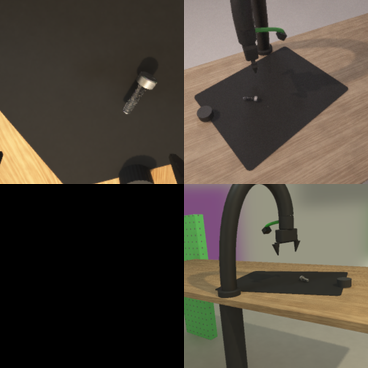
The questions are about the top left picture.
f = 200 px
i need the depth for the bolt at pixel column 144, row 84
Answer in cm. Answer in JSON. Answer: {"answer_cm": 24}
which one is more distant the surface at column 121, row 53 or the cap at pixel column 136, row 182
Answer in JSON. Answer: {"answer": "cap at pixel column 136, row 182"}
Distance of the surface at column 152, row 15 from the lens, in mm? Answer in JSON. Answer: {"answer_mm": 219}
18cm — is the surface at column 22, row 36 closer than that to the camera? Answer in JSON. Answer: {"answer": false}
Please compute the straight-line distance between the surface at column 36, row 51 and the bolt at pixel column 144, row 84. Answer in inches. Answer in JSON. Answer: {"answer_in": 5}
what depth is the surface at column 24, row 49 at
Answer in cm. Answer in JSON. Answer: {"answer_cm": 23}
